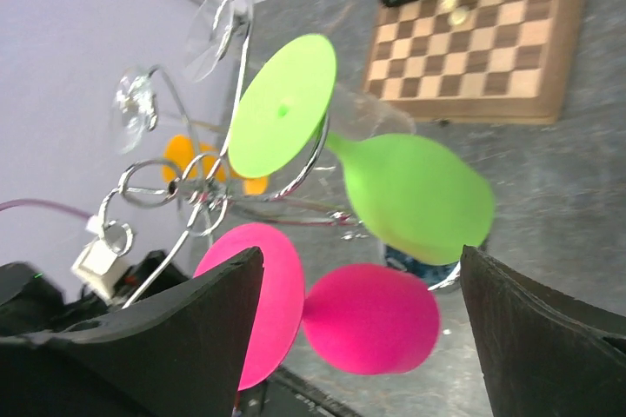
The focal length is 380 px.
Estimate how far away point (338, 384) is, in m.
0.545
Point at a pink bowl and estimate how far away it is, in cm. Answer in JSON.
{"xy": [371, 310], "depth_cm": 23.1}
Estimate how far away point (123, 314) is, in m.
0.083
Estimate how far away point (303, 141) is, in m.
0.157
